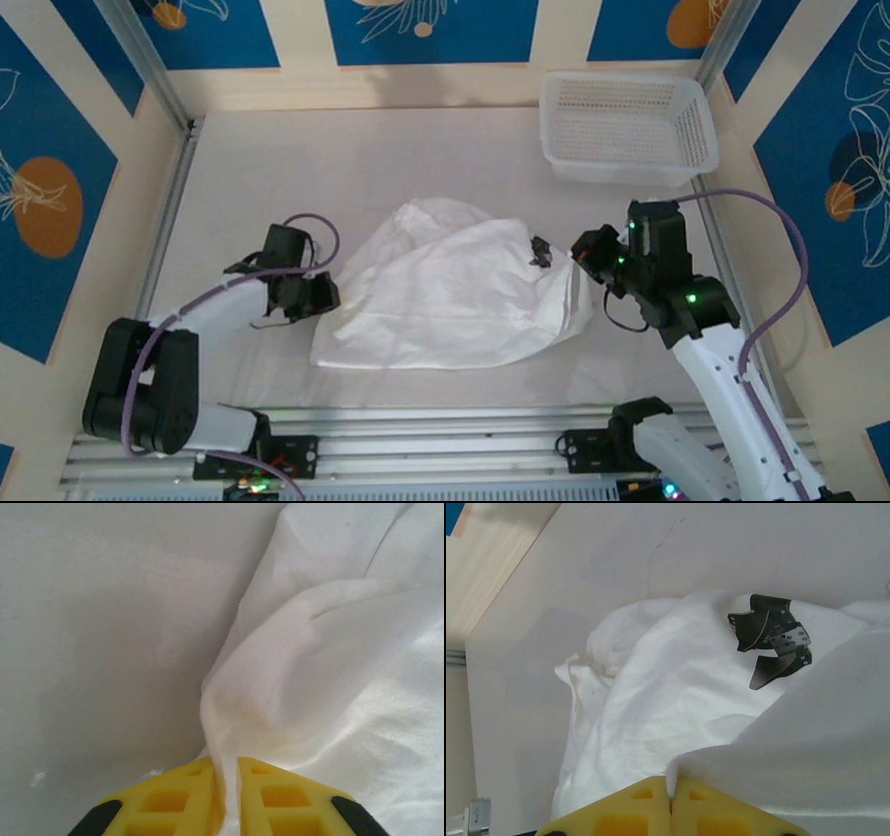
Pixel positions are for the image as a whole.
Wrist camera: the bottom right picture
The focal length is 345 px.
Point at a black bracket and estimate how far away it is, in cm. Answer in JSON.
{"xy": [770, 636], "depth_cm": 27.2}
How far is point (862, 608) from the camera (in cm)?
25.1
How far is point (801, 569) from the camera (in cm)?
29.3
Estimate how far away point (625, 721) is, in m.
0.343
